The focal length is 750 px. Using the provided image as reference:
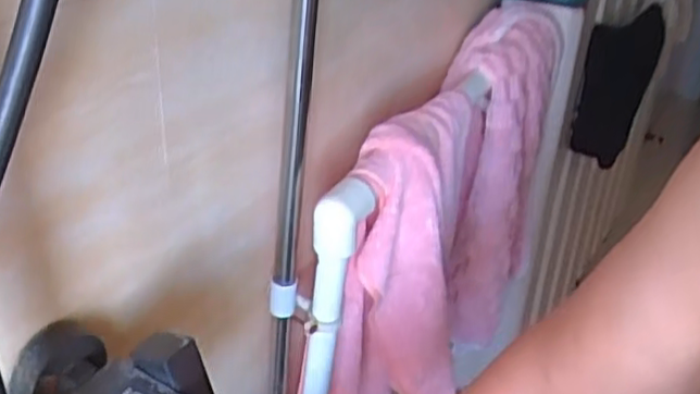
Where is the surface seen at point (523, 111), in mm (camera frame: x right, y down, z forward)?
(186, -91, 817)

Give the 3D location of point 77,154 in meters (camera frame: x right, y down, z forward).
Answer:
(-0.154, -0.024, 0.416)

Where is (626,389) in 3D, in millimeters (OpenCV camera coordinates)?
(139, 96, 381)

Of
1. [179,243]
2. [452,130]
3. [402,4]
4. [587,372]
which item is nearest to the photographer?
[587,372]

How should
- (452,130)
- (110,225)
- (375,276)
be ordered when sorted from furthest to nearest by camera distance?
(452,130) → (375,276) → (110,225)

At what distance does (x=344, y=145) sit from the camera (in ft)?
2.473

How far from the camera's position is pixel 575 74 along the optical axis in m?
0.991

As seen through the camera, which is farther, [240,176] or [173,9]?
[240,176]

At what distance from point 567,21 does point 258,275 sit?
519mm

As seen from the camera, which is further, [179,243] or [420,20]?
[420,20]

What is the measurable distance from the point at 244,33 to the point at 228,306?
22.8 cm

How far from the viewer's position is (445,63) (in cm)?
92.1

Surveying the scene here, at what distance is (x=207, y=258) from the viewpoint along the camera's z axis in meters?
0.575

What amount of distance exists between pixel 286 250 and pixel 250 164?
81 millimetres

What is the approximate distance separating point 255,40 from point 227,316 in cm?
23.1

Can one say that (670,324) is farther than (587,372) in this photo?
No

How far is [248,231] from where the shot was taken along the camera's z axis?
24.40 inches

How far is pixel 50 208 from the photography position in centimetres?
41.2

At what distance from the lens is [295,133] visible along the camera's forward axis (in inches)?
23.79

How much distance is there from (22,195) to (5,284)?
54mm

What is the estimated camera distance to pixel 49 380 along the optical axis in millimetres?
418

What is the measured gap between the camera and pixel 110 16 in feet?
1.370

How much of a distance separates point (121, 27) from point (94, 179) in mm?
89
